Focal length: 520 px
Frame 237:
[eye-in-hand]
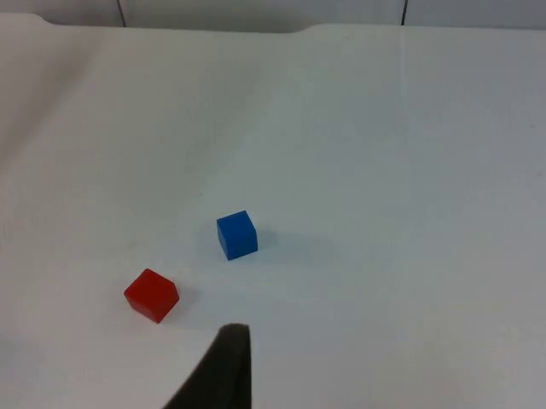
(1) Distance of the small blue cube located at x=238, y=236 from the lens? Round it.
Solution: roughly 45 cm
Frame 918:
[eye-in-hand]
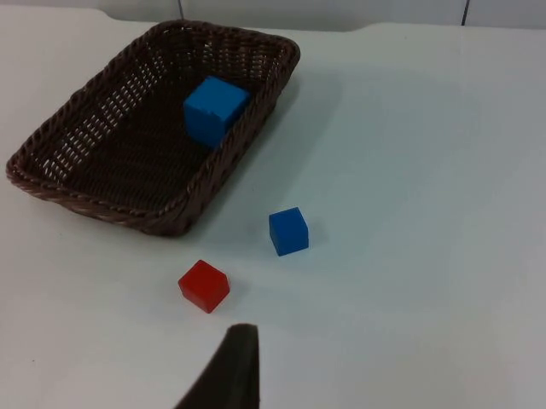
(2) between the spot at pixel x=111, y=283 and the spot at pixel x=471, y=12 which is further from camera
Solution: the spot at pixel x=471, y=12
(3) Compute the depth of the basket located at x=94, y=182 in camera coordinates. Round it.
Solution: roughly 53 cm
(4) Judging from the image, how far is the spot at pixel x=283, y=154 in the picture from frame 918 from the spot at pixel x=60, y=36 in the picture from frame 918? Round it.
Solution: roughly 41 cm
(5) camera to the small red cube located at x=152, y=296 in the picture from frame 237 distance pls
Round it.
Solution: roughly 42 cm
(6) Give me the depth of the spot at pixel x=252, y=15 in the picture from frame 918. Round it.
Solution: roughly 75 cm
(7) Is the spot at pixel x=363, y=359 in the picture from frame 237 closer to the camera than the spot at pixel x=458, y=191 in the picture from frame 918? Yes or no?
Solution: yes
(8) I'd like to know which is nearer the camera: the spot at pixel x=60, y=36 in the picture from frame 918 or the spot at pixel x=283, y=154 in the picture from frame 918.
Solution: the spot at pixel x=283, y=154 in the picture from frame 918
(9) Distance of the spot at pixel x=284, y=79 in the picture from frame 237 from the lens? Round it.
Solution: roughly 65 cm
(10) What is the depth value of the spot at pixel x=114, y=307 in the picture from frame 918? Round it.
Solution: roughly 45 cm
